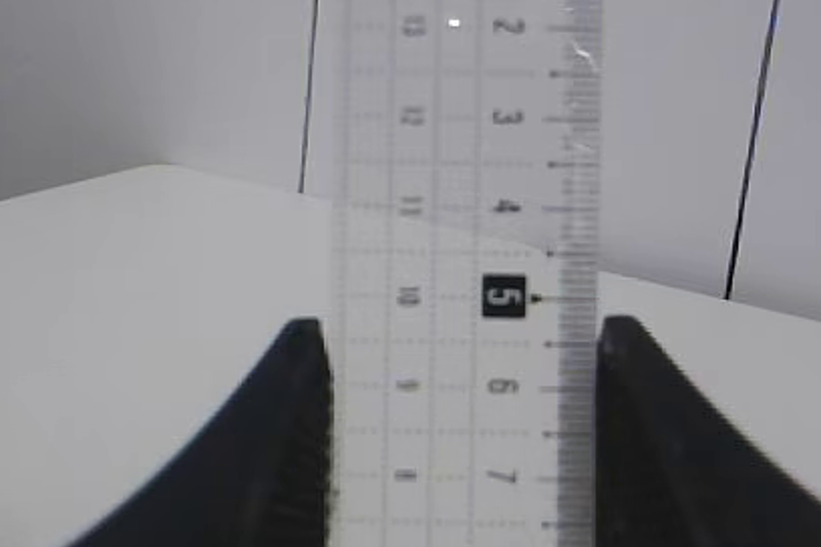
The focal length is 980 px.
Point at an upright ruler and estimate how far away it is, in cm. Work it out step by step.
Location: (465, 216)
Endpoints: (332, 225), (598, 231)
Apparent span = √((598 - 332)² + (231 - 225)²) = 266 px
True span ≈ 3.1 cm
Distance from the camera = focal length · true span / apparent span = 980 · 3.1 / 266 = 11.4 cm
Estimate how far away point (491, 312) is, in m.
0.108
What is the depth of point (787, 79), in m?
0.743
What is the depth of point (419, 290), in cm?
11.0
